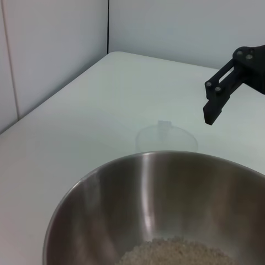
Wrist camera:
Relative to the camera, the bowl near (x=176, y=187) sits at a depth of 350 mm.
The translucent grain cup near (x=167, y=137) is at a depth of 519 mm.
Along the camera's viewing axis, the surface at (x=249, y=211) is 329 mm out.
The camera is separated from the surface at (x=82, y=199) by 292 mm.
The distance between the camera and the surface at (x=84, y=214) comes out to 296 mm.
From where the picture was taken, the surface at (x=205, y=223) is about 351 mm away.
